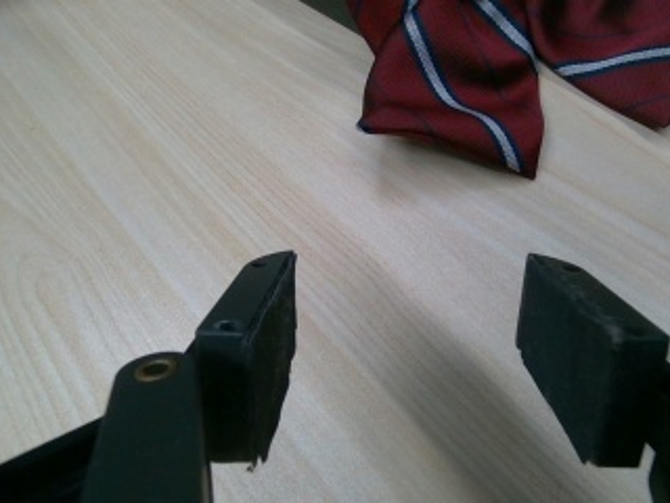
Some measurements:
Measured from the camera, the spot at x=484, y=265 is 14.1 centimetres away.
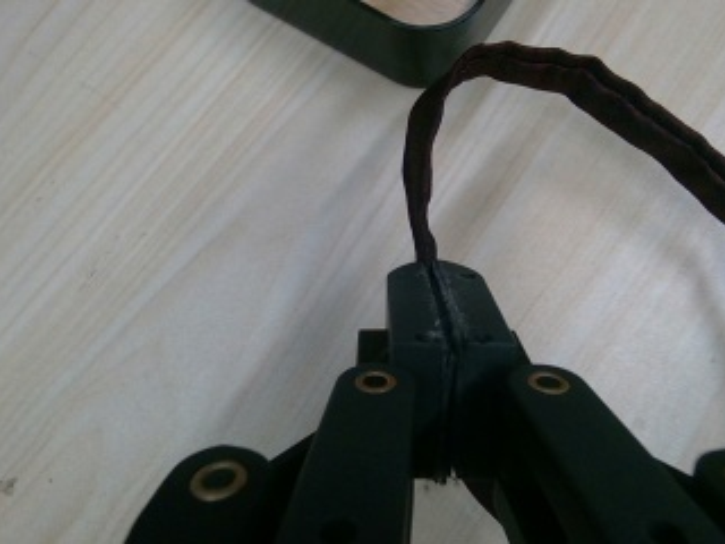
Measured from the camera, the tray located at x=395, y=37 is 14.5 centimetres away.
